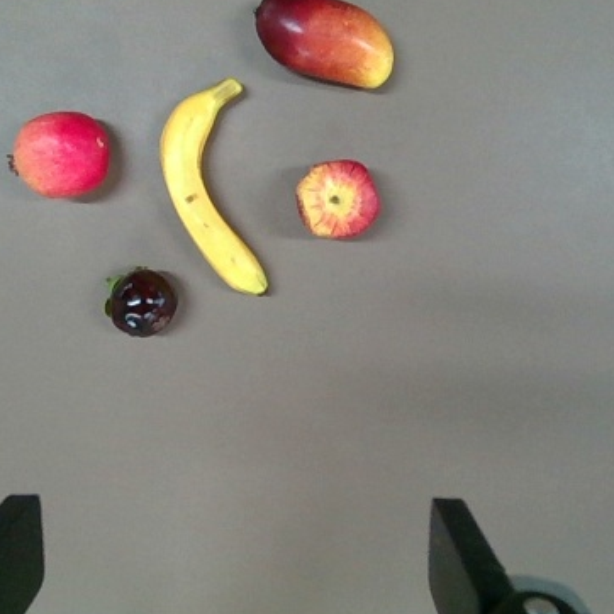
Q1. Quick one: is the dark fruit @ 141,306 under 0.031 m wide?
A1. no

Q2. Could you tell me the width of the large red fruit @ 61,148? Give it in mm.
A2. It measures about 82 mm.

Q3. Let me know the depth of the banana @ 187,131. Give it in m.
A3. Approximately 0.559 m.

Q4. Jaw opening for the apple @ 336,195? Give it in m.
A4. About 0.067 m across.

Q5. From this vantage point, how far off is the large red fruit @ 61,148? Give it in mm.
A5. The depth is 537 mm.

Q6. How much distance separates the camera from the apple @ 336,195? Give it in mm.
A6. Its depth is about 539 mm.

